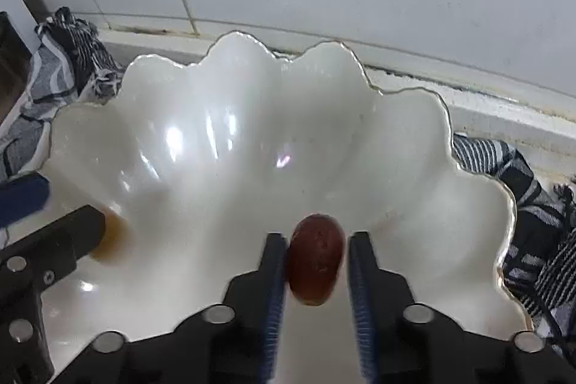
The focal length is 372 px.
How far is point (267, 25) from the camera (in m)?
0.235
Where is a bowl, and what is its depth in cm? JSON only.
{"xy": [252, 103], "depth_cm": 22.4}
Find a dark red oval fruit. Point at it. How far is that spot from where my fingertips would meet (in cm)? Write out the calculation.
Where the fingertips would meet: at (320, 245), depth ≈ 12.9 cm
Dark red oval fruit: at (316, 260), depth ≈ 11.2 cm
Ahead = object depth - fingertip depth = 11.2 - 12.9 = -1.7 cm
Right of the fingertips ≈ -0.1 cm
Down from the fingertips ≈ 0.0 cm
Total distance = √(ahead² + right² + down²) = √((-1.7)² + (-0.1)² + 0.0²) = 1.7 cm
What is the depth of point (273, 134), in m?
0.228
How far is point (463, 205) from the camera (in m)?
0.167
